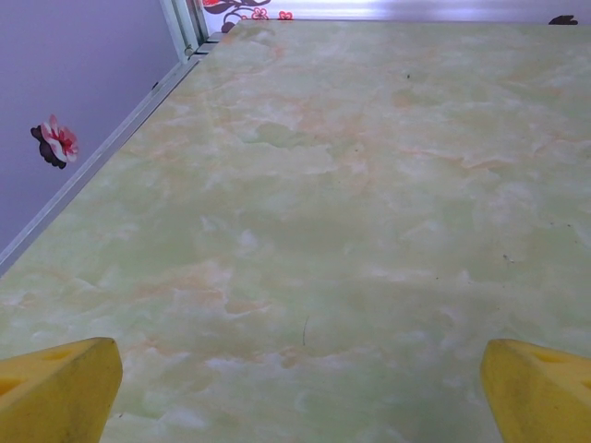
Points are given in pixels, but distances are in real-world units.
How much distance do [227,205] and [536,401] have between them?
0.605 feet

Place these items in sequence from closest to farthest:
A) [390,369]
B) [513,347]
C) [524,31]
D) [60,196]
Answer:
[513,347]
[390,369]
[60,196]
[524,31]

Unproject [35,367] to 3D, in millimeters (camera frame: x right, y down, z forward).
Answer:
(-53, 30, 73)

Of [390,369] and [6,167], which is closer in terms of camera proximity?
[390,369]

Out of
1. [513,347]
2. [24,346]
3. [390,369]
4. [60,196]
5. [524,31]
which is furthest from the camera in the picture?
[524,31]

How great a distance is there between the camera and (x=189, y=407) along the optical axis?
150 mm

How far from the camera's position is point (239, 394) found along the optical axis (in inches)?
5.99

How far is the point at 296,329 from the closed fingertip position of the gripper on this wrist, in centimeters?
7.7

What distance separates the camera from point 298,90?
1.017 feet

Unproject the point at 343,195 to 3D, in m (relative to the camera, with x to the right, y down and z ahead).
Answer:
(0.030, -0.016, 0.223)

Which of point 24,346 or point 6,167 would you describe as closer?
point 24,346

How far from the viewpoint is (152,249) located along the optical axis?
0.685 feet

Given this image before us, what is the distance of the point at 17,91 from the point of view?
27.5 centimetres

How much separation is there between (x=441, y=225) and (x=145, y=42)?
0.374 m

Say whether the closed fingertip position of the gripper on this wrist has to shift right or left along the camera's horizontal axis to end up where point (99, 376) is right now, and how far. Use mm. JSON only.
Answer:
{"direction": "left", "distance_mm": 48}

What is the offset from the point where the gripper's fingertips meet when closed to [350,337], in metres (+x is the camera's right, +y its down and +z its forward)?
(0.024, 0.023, 0.069)

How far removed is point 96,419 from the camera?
0.085 m

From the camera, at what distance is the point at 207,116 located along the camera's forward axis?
0.975 ft

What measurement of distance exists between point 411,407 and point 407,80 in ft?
0.841

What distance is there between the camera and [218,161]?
0.840ft

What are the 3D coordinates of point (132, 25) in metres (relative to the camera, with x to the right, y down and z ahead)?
(-0.171, -0.206, 0.378)

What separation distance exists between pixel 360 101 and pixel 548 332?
20.6cm

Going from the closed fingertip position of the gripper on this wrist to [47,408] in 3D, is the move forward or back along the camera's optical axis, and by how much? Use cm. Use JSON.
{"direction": "back", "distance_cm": 2.7}

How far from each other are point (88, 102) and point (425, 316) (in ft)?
1.127

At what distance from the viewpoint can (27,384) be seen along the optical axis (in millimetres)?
67

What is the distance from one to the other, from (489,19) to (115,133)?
40.1cm

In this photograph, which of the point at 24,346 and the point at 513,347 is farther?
the point at 24,346
